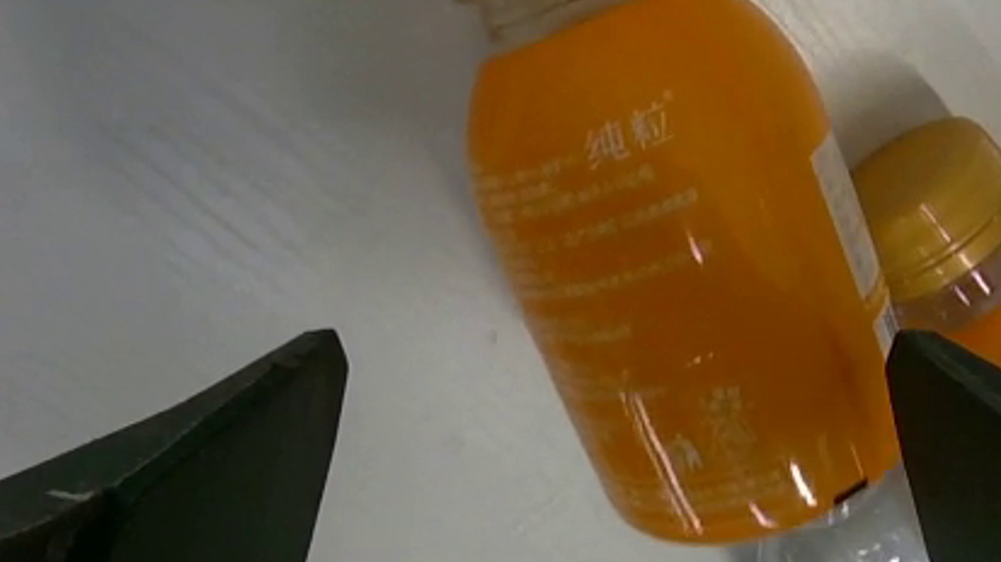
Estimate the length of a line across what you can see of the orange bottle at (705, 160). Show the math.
Real span ≈ 5.5 cm
Endpoints: (495, 245), (823, 114)
Apparent span = √((823 - 495)² + (245 - 114)²) = 353 px
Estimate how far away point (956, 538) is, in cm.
11.9
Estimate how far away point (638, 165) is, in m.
0.135
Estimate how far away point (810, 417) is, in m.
0.146
